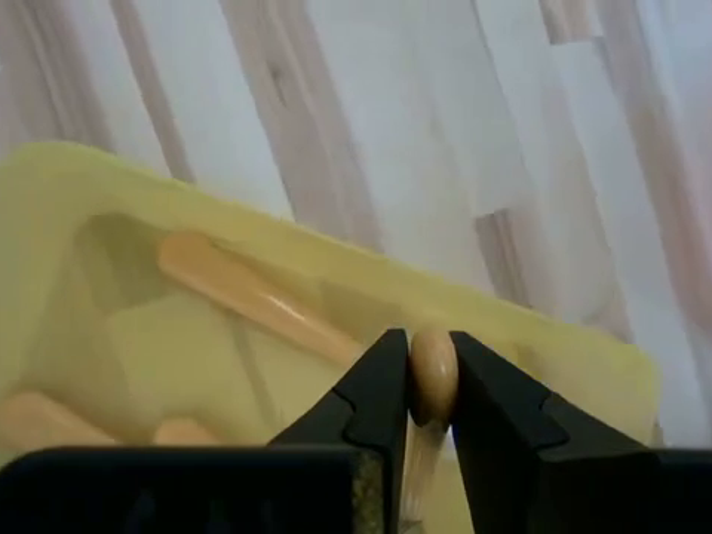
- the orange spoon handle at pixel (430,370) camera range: 8.7 cm
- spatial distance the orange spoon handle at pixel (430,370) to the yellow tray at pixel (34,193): 17.6 cm
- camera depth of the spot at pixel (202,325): 20.5 cm
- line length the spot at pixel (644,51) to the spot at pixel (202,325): 31.8 cm
